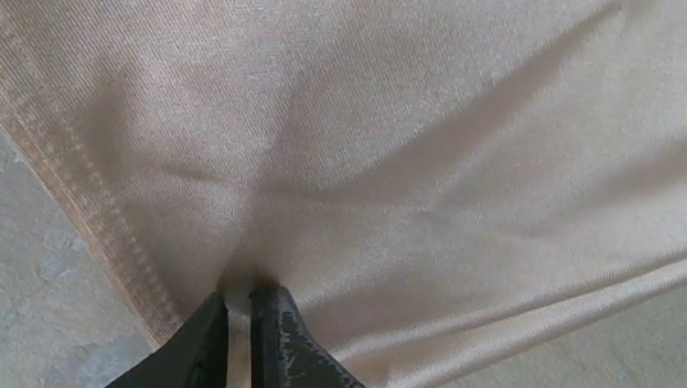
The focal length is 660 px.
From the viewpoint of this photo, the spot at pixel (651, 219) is 159 millimeters away.
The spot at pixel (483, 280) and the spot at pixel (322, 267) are 40 millimeters apart.
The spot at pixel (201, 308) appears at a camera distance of 128 millimeters.
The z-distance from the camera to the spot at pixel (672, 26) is 136 millimeters.
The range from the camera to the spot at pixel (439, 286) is 158 millimeters.
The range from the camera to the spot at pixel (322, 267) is 150 millimeters.
